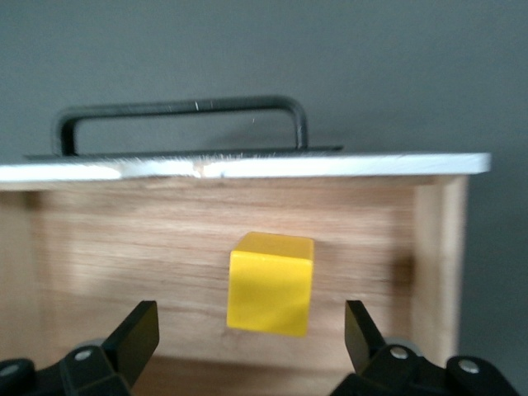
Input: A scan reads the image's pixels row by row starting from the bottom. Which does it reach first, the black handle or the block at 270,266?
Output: the block
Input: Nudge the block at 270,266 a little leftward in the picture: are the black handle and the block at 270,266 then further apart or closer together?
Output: closer together
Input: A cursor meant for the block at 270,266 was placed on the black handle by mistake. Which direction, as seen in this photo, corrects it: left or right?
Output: right
